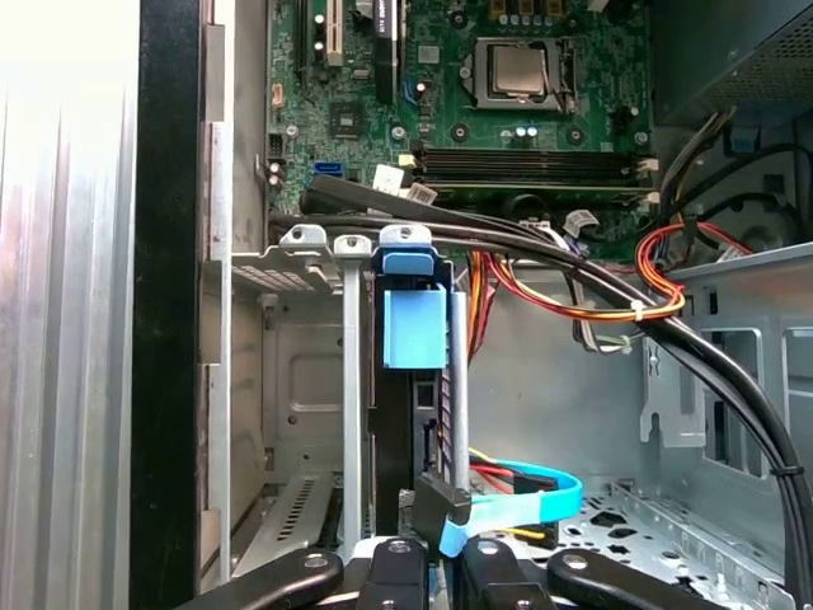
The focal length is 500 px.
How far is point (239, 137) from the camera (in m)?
0.257
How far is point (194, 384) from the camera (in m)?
0.146
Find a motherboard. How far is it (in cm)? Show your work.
Pixel: (506, 104)
Opposite edges: (268, 122), (649, 122)
Size in the image = 649 - 268 = 381 px
True size: about 24.4 cm
Distance from the camera = focal length * true size / size in the image = 500 * 24.4 / 381 = 32.0 cm
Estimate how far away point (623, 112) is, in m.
0.315
